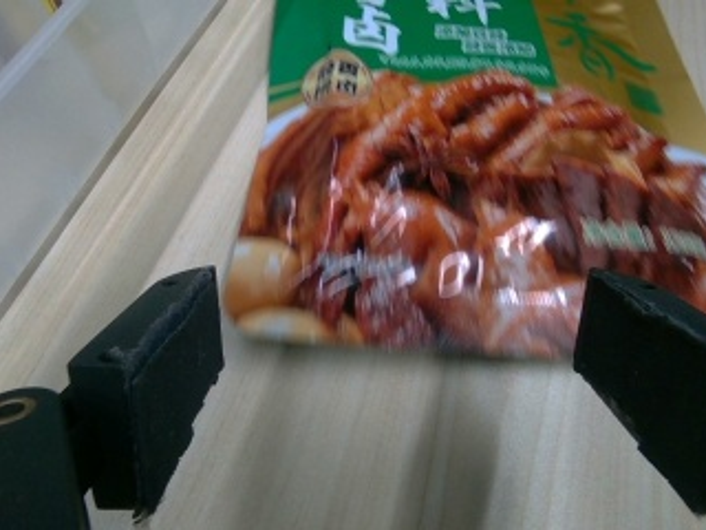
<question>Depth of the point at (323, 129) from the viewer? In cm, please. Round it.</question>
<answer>Looks like 15 cm.</answer>
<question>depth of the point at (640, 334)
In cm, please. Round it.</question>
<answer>Approximately 8 cm.</answer>
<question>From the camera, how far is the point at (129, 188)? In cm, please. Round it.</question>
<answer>Approximately 15 cm.</answer>
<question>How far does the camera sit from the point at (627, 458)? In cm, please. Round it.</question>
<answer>Depth: 12 cm.</answer>
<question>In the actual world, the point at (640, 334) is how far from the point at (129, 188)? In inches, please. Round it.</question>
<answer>Roughly 6 in.</answer>
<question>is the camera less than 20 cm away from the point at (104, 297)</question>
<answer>Yes</answer>
